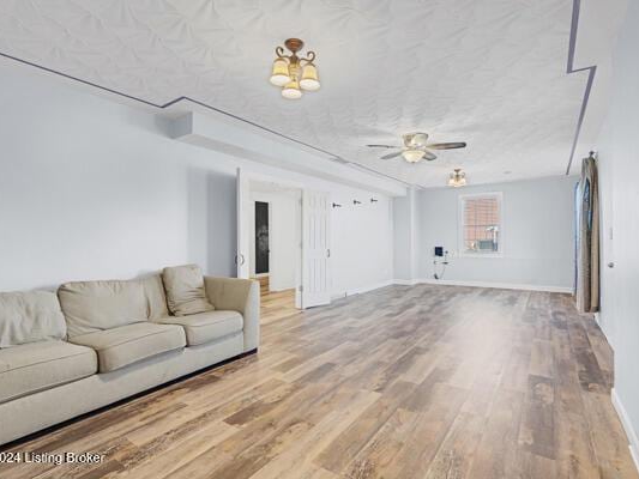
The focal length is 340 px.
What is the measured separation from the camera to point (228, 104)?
12.0 feet

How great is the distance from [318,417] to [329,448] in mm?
374

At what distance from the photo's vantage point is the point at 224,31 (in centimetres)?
240

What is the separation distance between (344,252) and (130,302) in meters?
4.65

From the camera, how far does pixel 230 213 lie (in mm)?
4822

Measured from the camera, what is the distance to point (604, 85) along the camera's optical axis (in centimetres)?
300

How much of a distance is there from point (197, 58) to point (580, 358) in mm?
4611

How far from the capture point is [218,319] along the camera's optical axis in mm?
3386

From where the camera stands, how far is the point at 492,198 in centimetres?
837

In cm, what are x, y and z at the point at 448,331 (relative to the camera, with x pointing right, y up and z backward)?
(175, -123, -453)

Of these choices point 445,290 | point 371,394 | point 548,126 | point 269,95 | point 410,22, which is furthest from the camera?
point 445,290

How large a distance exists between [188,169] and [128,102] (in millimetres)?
947

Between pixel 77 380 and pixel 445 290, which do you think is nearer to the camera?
pixel 77 380

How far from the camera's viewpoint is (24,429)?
7.20ft

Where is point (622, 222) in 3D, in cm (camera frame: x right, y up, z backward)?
(204, 12, -221)

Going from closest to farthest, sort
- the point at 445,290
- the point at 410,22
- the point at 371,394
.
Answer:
1. the point at 410,22
2. the point at 371,394
3. the point at 445,290

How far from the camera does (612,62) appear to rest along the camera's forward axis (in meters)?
2.57

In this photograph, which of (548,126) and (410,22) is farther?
(548,126)

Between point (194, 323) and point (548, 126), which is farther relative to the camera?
point (548, 126)

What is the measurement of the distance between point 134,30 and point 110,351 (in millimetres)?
2275

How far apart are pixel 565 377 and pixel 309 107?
361cm

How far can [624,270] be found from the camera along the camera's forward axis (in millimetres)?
2218

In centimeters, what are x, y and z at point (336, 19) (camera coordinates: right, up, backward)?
(11, 143, -222)
